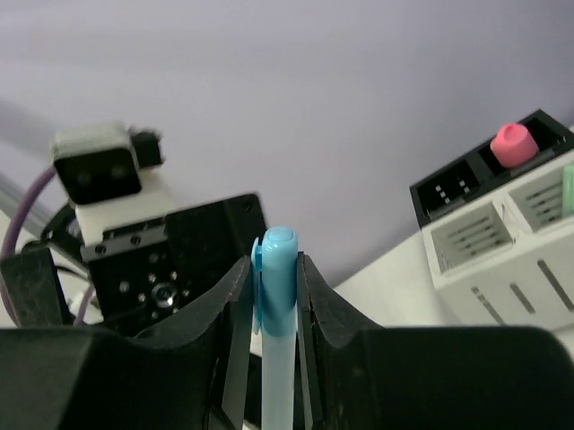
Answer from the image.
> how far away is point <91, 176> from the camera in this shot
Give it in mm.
~201 millimetres
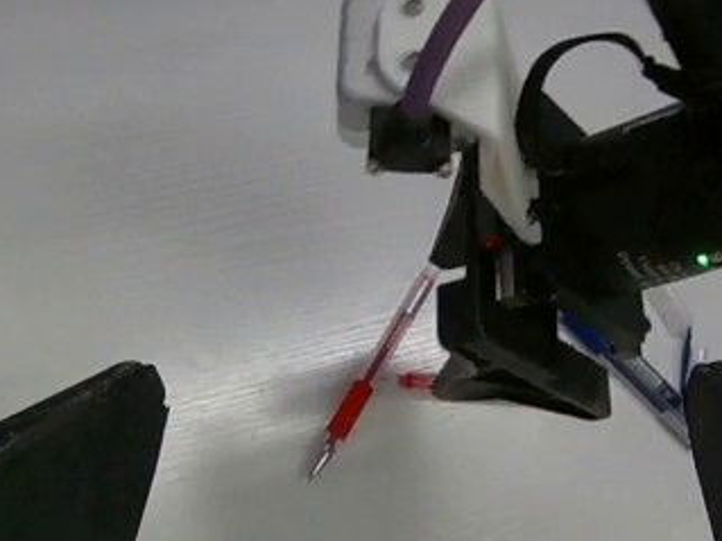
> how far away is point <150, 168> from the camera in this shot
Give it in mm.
~460 millimetres
